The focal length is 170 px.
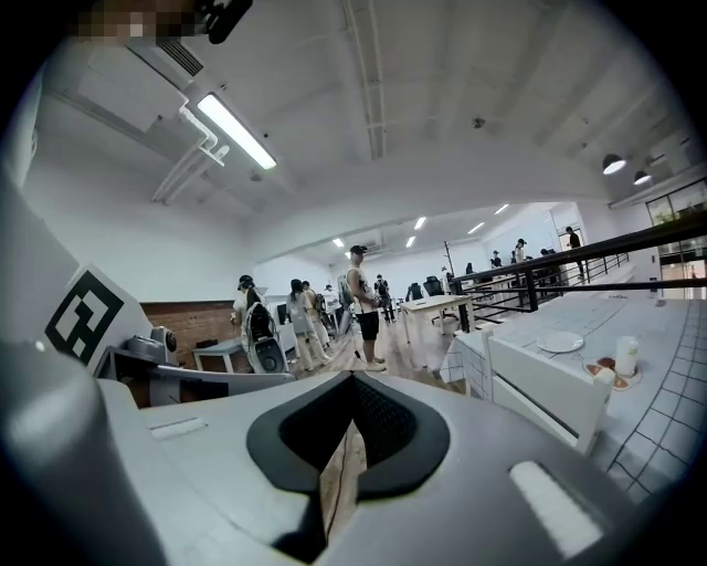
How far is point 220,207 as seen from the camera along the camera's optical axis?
2.409 metres

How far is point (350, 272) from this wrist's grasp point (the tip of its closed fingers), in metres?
1.950

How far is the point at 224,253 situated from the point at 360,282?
8.013 ft

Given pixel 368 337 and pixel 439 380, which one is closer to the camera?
pixel 439 380

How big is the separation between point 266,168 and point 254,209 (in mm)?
1477

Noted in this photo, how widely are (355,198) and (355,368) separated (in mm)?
2691

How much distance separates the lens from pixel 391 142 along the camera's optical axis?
2.243 m

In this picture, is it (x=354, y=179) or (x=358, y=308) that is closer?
(x=358, y=308)

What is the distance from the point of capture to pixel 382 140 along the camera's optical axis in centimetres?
211.3

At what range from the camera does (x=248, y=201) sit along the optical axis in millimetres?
2625

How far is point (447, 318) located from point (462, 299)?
2144mm

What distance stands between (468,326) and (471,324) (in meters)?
0.593

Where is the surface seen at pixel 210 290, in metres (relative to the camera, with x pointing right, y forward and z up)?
(-2.245, 2.137, -0.046)

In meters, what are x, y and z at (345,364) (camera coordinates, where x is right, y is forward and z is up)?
(-0.140, 2.467, -1.202)

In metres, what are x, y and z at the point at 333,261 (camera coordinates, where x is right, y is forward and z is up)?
(-0.612, 4.768, 0.744)

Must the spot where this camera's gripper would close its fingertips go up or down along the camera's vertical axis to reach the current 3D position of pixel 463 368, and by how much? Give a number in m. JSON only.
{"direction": "down", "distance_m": 0.310}

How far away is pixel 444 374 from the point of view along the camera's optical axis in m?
0.681

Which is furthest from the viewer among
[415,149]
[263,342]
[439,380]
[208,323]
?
[415,149]

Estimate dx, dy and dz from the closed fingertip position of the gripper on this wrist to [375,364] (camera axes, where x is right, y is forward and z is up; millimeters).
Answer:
(291, 2043, -998)

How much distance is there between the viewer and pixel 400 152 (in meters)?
2.429

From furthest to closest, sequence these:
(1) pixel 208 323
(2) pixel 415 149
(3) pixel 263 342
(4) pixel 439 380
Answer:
(2) pixel 415 149 → (1) pixel 208 323 → (3) pixel 263 342 → (4) pixel 439 380

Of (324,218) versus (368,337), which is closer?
(368,337)

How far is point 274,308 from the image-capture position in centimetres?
345.3

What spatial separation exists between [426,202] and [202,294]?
149.13 inches

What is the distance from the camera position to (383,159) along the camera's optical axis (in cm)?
250.1

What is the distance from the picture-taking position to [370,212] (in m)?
2.600

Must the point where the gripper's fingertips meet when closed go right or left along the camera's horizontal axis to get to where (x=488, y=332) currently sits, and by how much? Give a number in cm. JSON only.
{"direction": "right", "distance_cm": 37.6}
